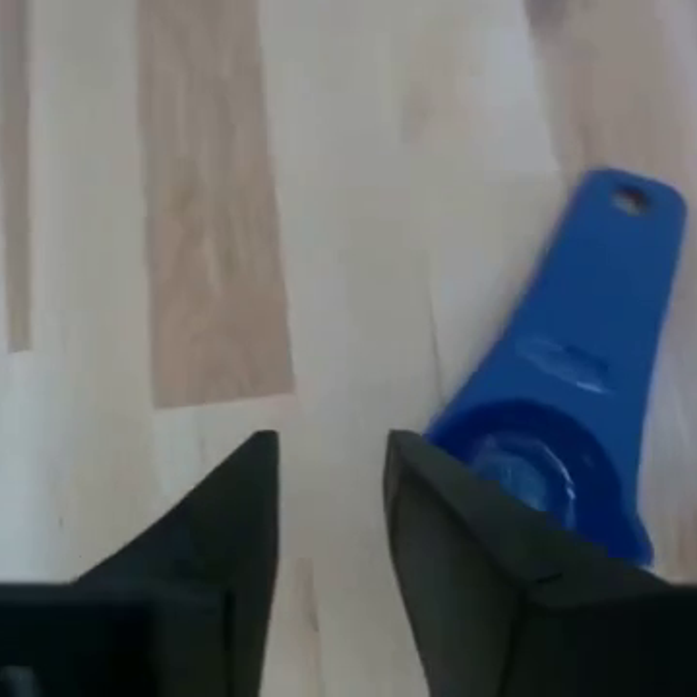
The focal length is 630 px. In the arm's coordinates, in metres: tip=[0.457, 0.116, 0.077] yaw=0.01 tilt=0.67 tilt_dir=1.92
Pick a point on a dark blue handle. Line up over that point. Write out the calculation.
Dark blue handle: at (541, 423)
Where the gripper would land: (384, 484)
Offset right in the image ≈ 0.041 m
Offset up in the image ≈ 0.014 m
Image right, in the arm's axes = (cos(yaw), sin(yaw)) = (cos(0.01), sin(0.01)) = (1.000, 0.010)
Image up, in the arm's axes = (-sin(yaw), cos(yaw)) = (-0.010, 1.000)
Move = offset right × image right + offset up × image up = 0.041 × (1.000, 0.010) + 0.014 × (-0.010, 1.000) = (0.041, 0.014) m
Target = tip + move = (0.457, 0.116) + (0.041, 0.014) = (0.498, 0.130) m
Distance to move = √(0.041² + 0.014²) = 0.043 m
Already lined up (within 0.02 m)? 0.043 ≥ 0.02, so no
